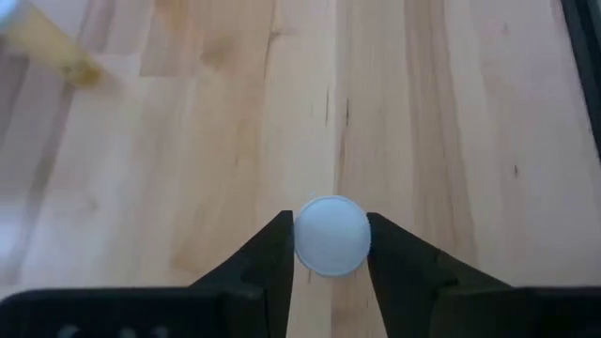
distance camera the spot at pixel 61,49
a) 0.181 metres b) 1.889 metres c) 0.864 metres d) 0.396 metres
a
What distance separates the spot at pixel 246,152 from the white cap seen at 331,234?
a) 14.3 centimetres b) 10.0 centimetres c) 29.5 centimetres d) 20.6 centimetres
b
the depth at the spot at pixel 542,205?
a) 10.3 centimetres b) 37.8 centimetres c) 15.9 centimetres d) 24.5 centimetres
c
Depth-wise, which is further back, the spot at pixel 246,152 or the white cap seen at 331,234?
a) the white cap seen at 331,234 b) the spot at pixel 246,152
b
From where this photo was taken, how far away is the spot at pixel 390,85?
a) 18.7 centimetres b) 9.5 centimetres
a
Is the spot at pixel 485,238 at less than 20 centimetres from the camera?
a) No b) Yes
b
